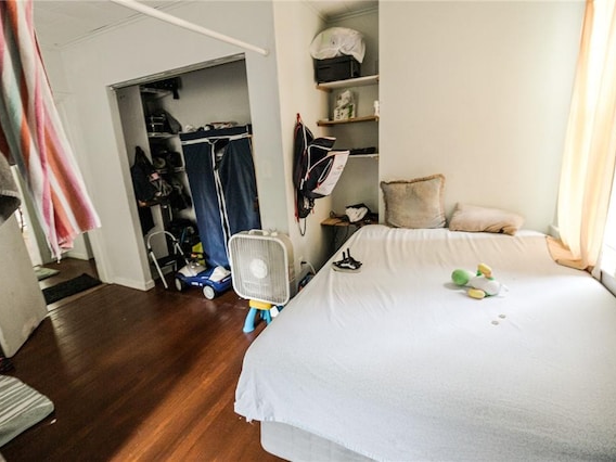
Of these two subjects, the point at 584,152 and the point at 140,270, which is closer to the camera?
the point at 584,152

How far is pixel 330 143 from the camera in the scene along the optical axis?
2.32 metres

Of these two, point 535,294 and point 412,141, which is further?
point 412,141

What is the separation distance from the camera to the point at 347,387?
986 mm

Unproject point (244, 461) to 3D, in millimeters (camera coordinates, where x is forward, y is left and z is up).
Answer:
(1337, 288, -1035)

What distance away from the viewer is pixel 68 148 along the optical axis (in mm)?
816

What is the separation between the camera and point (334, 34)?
8.33ft

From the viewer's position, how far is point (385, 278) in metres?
1.70

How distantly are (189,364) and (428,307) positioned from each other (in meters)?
1.55

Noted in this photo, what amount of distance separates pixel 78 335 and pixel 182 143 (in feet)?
6.22

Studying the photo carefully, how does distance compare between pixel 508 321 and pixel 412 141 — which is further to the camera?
pixel 412 141

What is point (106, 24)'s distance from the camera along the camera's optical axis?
2437 mm

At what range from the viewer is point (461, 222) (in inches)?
96.9

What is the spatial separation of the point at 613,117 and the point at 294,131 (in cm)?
180

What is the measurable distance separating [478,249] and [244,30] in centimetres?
221

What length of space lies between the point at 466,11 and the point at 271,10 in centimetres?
149

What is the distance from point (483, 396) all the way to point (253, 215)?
2167 millimetres

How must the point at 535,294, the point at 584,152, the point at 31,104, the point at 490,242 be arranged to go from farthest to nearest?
the point at 490,242 → the point at 584,152 → the point at 535,294 → the point at 31,104

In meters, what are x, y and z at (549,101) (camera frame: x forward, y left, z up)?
(2.27, -1.74, 0.94)

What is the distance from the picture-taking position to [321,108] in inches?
114

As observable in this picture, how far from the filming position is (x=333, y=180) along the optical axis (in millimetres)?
2383

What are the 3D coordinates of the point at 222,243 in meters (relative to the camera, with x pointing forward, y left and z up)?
(2.96, 0.85, -0.12)

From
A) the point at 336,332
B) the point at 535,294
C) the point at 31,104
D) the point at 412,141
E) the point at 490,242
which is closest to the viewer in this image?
the point at 31,104
